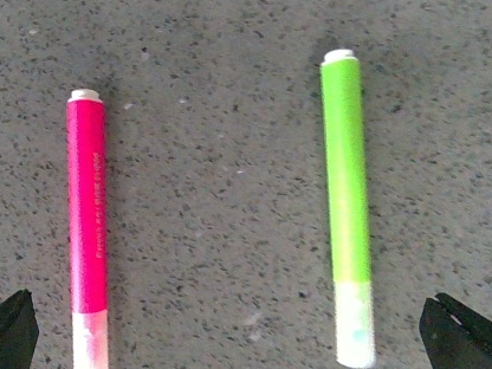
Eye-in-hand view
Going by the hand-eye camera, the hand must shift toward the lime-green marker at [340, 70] up.
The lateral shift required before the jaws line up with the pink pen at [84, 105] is 5.0 centimetres to the left.
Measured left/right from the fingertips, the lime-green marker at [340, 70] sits 5.6 centimetres to the right.
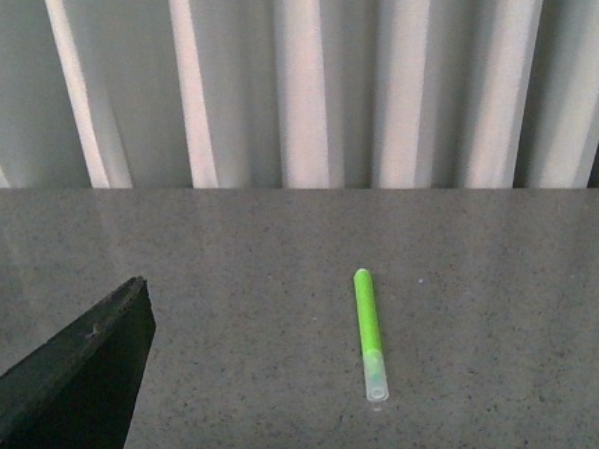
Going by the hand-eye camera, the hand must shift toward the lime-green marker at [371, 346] down.
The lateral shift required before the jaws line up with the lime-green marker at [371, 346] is 2.8 centimetres to the right.
